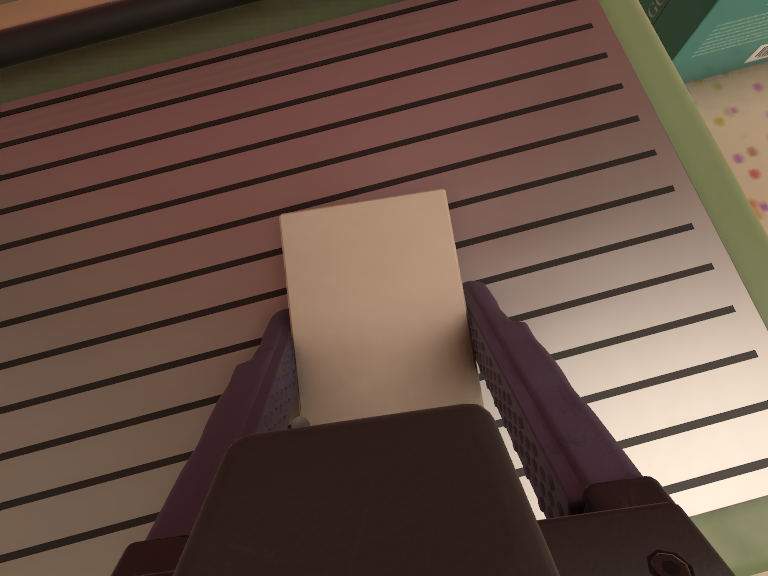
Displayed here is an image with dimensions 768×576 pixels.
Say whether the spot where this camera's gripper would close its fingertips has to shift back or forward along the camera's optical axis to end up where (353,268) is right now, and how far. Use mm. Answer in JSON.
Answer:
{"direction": "back", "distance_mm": 22}

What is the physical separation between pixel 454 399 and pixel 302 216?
0.081 metres

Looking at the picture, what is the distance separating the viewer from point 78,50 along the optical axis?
9.76 inches

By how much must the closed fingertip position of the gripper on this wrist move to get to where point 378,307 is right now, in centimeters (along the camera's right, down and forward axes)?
(0.0, -0.4, -2.5)

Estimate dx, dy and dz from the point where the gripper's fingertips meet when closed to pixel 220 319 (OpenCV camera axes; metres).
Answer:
(-0.074, 0.004, 0.028)

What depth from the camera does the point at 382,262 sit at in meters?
0.146

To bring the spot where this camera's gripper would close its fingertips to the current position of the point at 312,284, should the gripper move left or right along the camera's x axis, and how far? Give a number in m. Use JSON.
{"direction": "left", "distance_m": 0.023}

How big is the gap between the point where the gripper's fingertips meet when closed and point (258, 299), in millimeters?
64

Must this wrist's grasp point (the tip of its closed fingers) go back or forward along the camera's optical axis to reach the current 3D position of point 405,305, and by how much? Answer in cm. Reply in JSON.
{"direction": "back", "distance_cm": 2.5}

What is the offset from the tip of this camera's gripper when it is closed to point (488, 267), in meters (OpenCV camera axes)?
(0.049, -0.020, 0.027)

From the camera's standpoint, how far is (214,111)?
0.744 feet

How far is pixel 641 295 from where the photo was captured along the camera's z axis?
18.8cm

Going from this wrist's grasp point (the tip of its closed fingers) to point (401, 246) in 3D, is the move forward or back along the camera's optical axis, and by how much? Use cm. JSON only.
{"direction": "back", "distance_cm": 2.2}

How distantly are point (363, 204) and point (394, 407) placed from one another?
0.070m

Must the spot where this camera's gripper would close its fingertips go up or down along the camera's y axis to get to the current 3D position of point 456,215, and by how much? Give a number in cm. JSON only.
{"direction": "up", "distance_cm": 4.5}

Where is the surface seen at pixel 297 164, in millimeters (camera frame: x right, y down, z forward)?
(-44, -62, 215)

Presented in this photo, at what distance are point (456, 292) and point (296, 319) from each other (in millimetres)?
55

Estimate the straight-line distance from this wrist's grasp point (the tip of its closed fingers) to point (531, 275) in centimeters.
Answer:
7.5

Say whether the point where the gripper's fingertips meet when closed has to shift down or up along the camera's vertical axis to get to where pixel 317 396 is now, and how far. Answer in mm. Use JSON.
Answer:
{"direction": "down", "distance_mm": 25}

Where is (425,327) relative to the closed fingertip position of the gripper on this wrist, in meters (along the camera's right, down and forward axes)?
(0.015, 0.003, -0.027)
